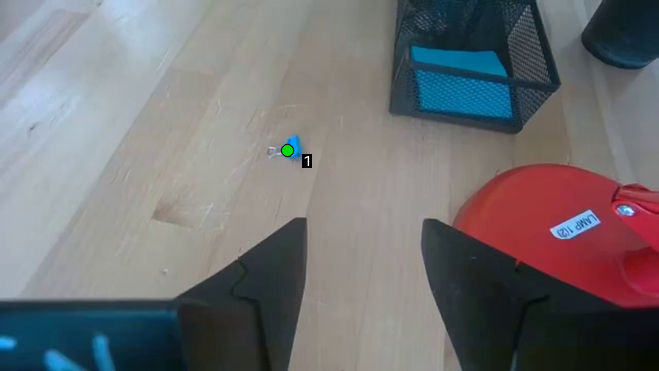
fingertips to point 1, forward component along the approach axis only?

The forward distance from the fingertips along the tool axis to point 1 is 14.3 cm.

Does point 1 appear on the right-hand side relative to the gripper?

No

